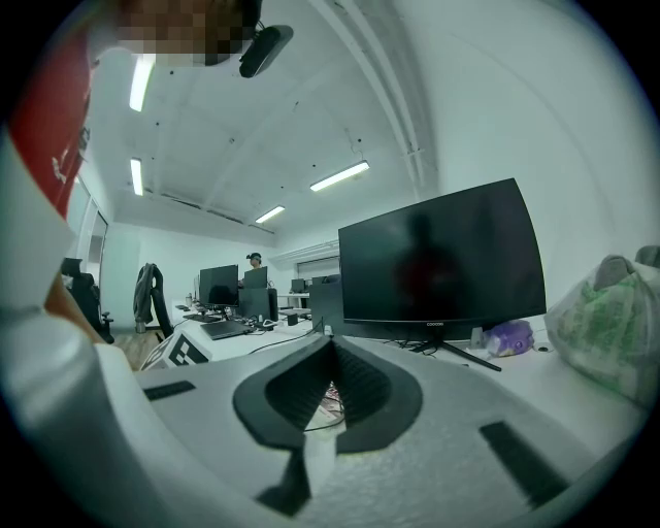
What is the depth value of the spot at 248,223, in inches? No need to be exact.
192
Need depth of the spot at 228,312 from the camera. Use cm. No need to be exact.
141
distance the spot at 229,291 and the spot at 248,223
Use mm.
4461
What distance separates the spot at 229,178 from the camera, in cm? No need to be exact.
298
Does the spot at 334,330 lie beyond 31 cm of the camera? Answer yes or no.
Yes
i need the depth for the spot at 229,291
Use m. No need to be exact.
1.20
